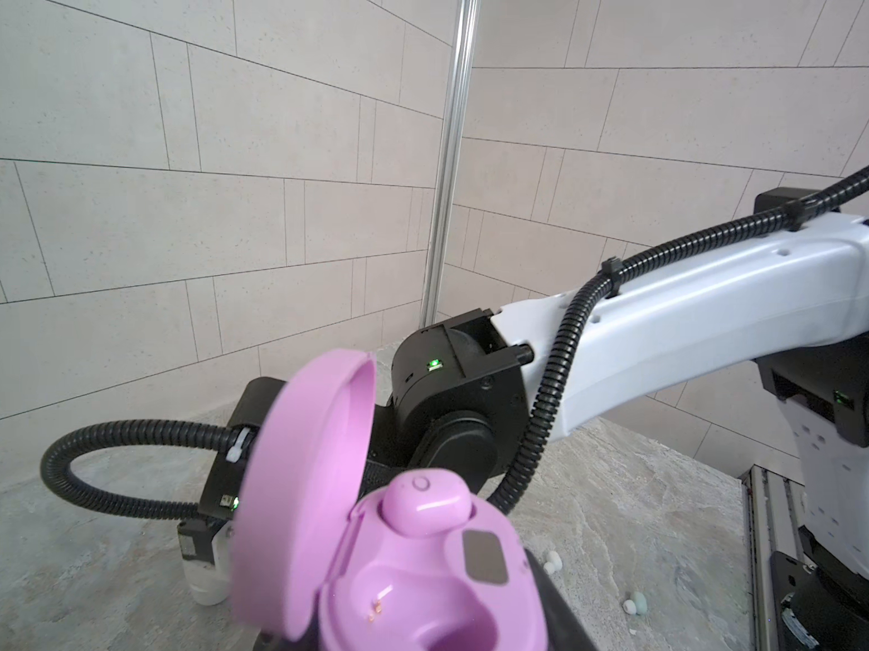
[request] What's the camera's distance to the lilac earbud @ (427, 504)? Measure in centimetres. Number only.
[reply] 8.5
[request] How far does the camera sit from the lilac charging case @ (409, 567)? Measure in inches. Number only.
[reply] 2.9
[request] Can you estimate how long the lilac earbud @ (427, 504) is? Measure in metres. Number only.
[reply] 0.021
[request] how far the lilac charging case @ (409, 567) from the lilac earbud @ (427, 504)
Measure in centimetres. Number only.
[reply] 1.4
